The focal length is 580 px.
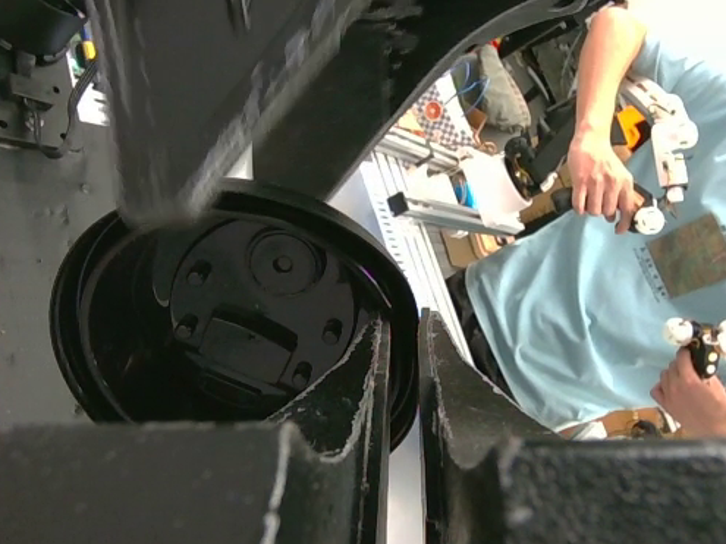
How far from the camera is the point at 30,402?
1.162ft

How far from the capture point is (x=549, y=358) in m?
1.012

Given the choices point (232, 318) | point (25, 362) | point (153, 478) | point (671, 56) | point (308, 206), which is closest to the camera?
point (153, 478)

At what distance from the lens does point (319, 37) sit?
0.298ft

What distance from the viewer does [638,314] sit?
95.5 cm

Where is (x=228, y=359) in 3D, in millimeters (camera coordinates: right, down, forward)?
(-38, 25, 167)

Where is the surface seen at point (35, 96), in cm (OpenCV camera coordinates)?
(-23.0, -12.5, 41.8)

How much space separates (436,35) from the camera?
6.13 inches

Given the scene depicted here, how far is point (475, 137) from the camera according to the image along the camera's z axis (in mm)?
1583

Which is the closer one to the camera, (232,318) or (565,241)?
(232,318)

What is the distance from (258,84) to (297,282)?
6.9 centimetres

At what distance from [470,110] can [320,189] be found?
59.92 inches

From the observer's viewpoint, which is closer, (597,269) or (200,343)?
(200,343)

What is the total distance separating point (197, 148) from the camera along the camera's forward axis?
9.3 centimetres

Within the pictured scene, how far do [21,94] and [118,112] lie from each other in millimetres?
384

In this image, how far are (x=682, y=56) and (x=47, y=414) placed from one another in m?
1.051

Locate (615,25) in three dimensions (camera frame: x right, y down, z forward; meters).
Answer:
(0.450, -0.441, 0.971)

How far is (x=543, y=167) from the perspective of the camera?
38.48 inches

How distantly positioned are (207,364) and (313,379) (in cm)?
3.1

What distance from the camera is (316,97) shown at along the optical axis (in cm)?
16.0

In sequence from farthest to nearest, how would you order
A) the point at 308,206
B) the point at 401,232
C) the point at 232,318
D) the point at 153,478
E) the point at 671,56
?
the point at 671,56 → the point at 401,232 → the point at 232,318 → the point at 308,206 → the point at 153,478

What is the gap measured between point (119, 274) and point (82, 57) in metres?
0.400

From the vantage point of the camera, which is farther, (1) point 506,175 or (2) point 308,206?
(1) point 506,175
